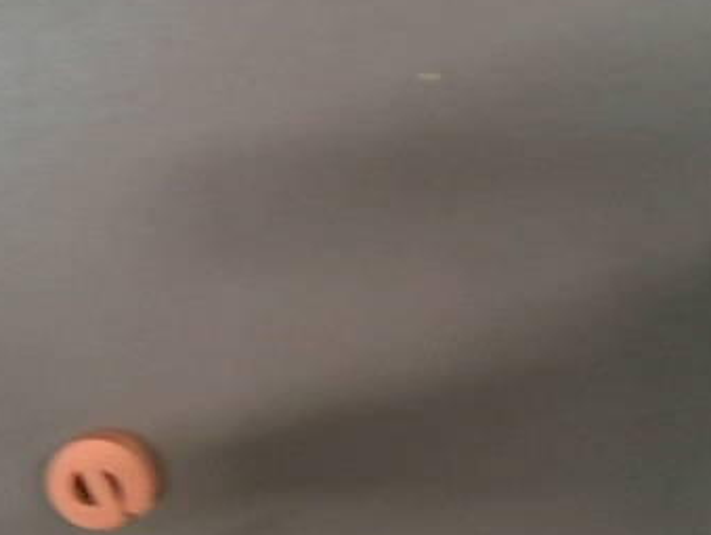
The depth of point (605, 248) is 8.4 in.
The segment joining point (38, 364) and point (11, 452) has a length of 1.0 in.
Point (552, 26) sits 7.9 in from the camera.
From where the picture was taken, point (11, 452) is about 8.2 in away.
